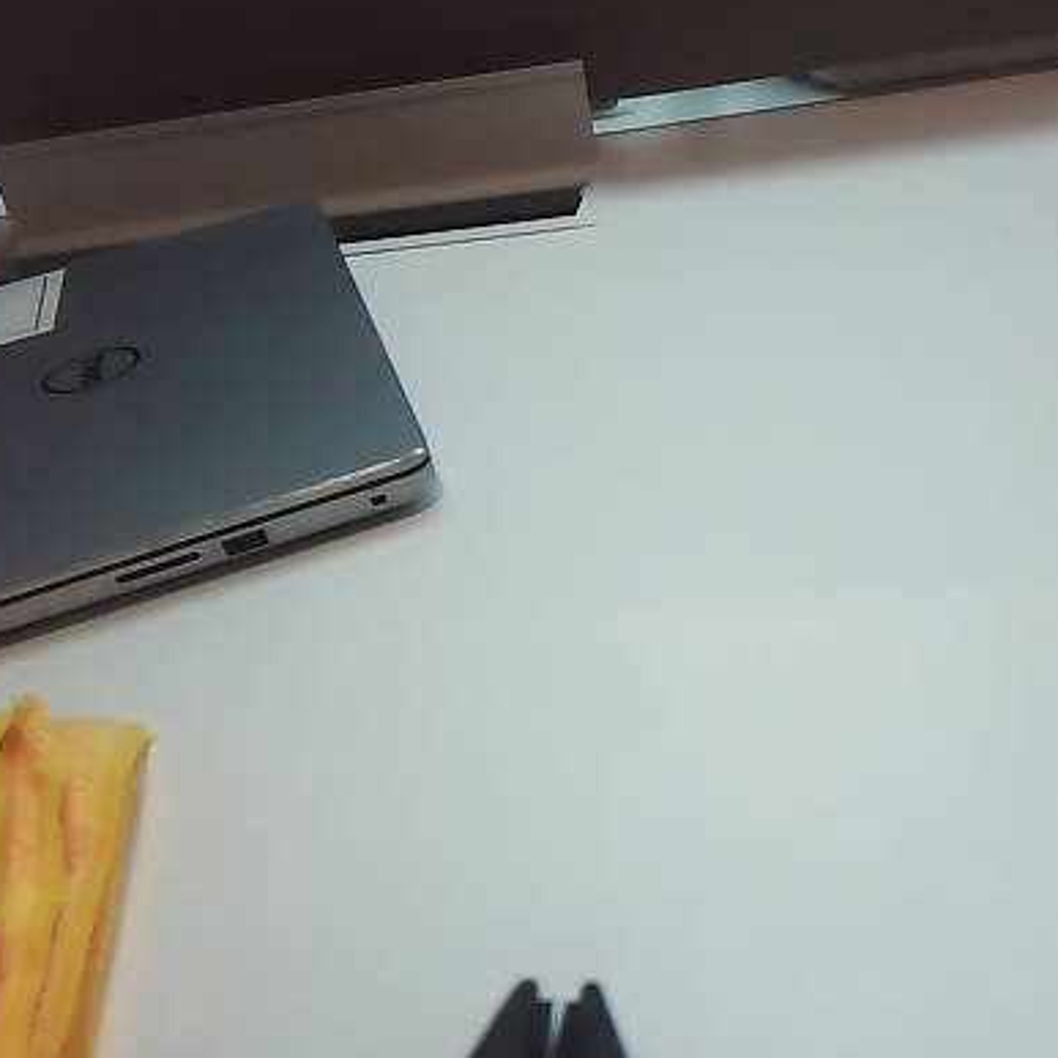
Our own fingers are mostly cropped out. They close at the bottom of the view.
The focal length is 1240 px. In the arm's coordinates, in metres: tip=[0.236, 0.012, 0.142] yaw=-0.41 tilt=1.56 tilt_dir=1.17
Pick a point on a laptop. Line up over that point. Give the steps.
Laptop: pixel (91, 433)
Where the gripper would land: below the picture
Offset right in the picture: about -0.238 m
Offset up in the picture: about 0.356 m
Picture right, in the arm's axes = (cos(yaw), sin(yaw)) = (cos(-0.41), sin(-0.41)) = (0.917, -0.399)
Picture up, in the arm's axes = (-sin(yaw), cos(yaw)) = (0.399, 0.917)
Move = offset right * picture right + offset up * picture up = -0.238 * (0.917, -0.399) + 0.356 * (0.399, 0.917) = (-0.076, 0.421) m
Target = tip + move = (0.236, 0.012) + (-0.076, 0.421) = (0.160, 0.433) m
Length of the move = sqrt((-0.076)^2 + 0.421^2) = 0.428 m
Already lined up (within 0.02 m)? 0.428 >= 0.02, so no
